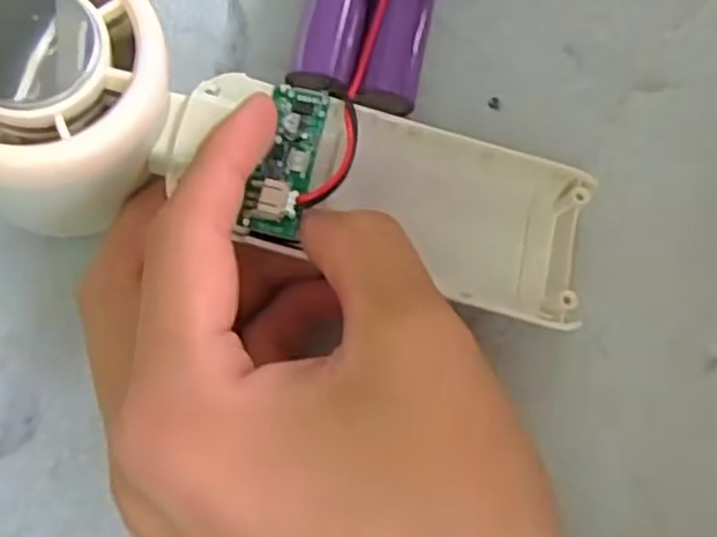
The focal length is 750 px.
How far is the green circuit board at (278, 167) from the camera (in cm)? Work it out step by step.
Opposite edges: (299, 88), (265, 239)
Actual size ~ 3.8 cm
Size in pixels = sqrt((299 - 265)**2 + (239 - 88)**2) = 155 px
Distance = focal length * actual size / size in pixels = 750 * 3.8 / 155 = 18.4 cm
